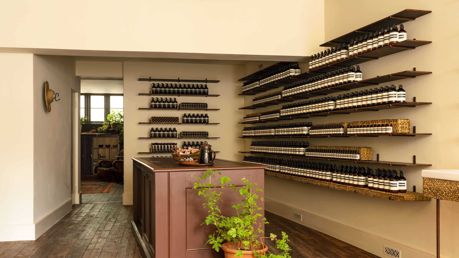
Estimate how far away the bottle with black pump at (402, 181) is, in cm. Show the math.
Endpoints: (402, 170), (402, 192)
Real span ≈ 21.8 cm
Apparent span = 192 − 170 = 22 px
Focal length ≈ 340 px
Distance from the camera = focal length × real span ÷ apparent span = 340 × 21.8 ÷ 22 = 336.9 cm
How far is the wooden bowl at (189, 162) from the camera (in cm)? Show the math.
Endpoints: (180, 162), (198, 162)
Real span ≈ 17.6 cm
Apparent span = 198 − 180 = 18 px
Distance from the camera = focal length × real span ÷ apparent span = 340 × 17.6 ÷ 18 = 332.4 cm
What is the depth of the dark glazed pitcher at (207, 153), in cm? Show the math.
Endpoints: (205, 142), (205, 163)
Real span ≈ 20.9 cm
Apparent span = 163 − 142 = 21 px
Distance from the camera = focal length × real span ÷ apparent span = 340 × 20.9 ÷ 21 = 338.4 cm
